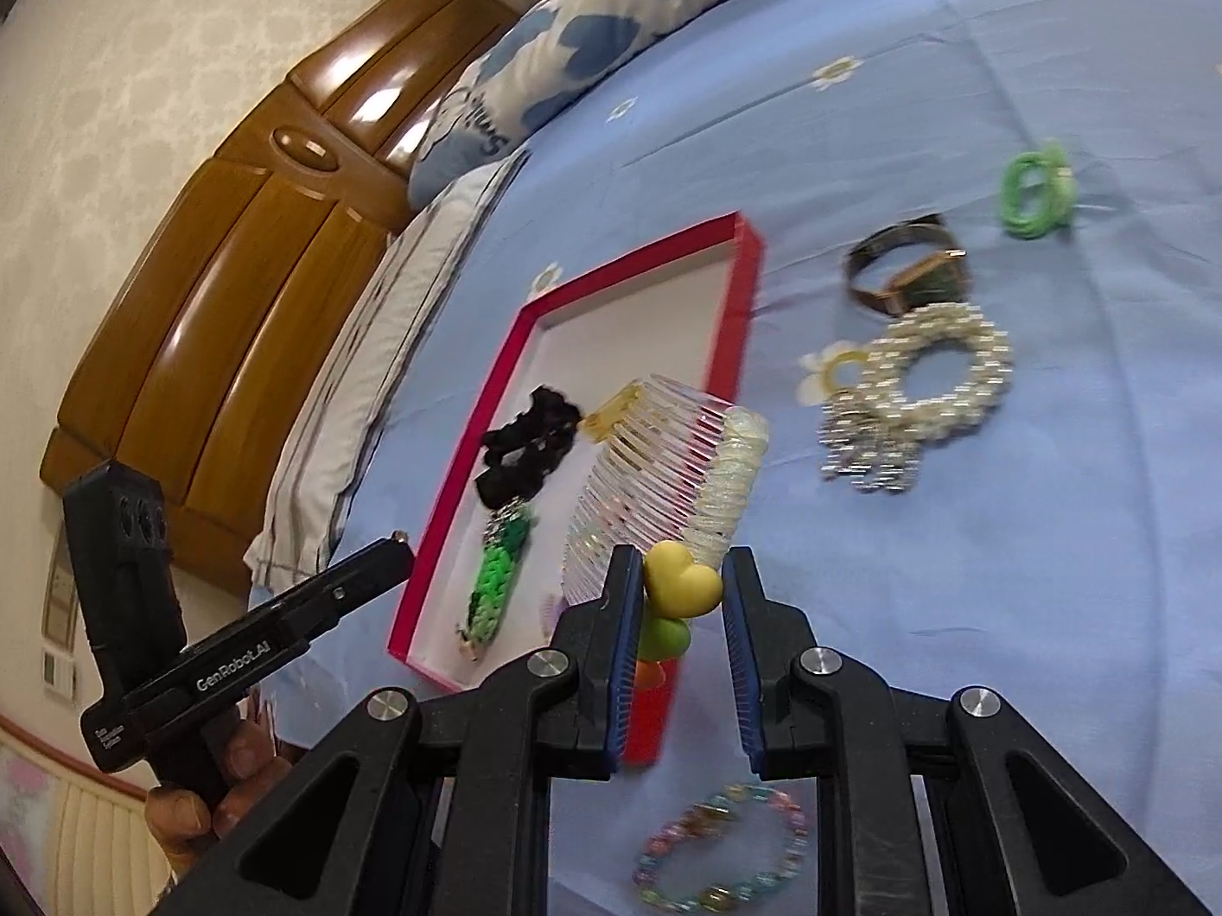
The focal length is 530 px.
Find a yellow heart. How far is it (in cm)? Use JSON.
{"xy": [682, 588], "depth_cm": 11.7}
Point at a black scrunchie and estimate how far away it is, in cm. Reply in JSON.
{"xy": [528, 448], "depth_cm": 31.1}
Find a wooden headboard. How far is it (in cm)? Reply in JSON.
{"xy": [264, 320], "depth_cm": 79.0}
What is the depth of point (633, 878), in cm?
14.9
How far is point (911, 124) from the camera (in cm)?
26.7
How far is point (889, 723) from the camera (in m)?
0.06
